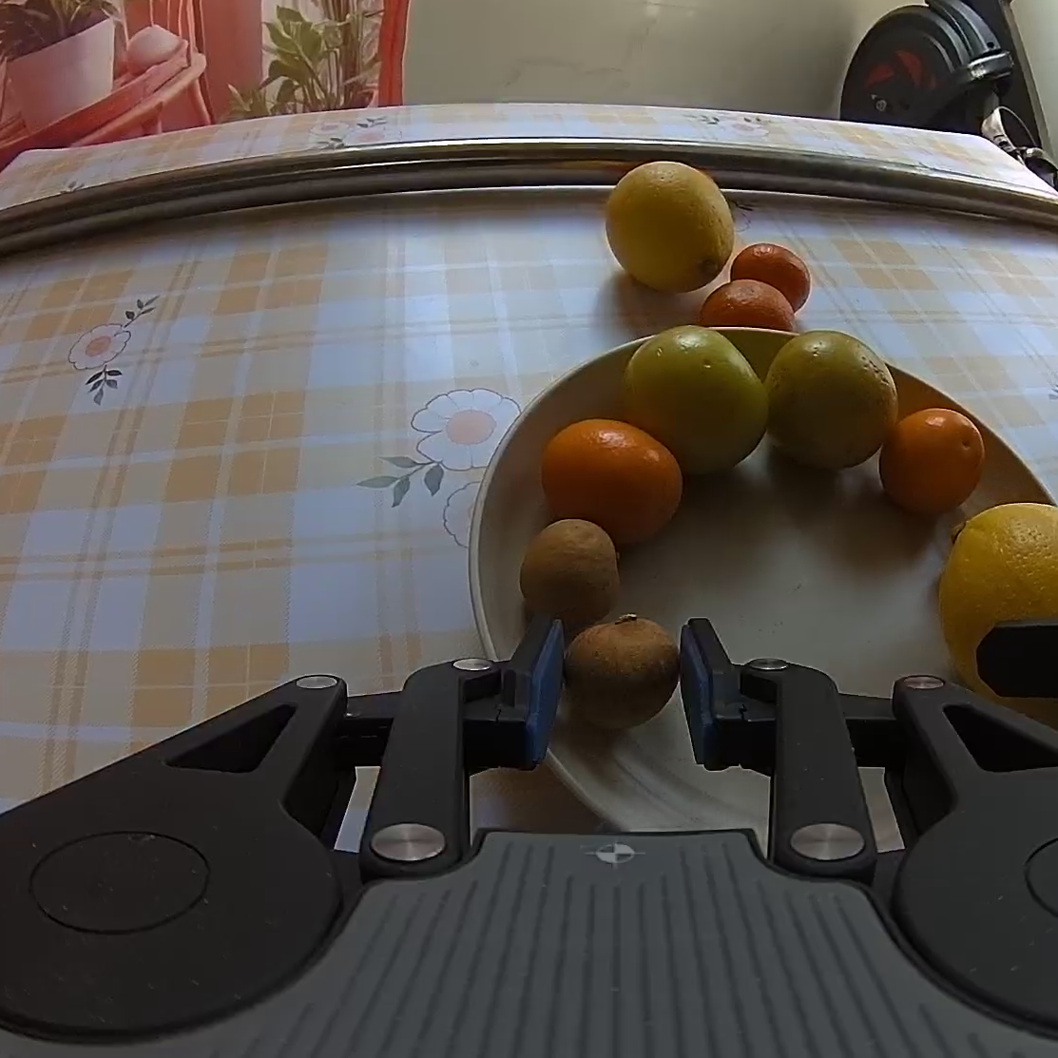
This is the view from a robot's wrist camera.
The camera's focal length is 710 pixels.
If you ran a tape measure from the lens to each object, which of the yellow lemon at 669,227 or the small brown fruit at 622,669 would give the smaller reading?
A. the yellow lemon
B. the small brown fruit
B.
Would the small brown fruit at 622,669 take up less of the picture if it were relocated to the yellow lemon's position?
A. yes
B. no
A.
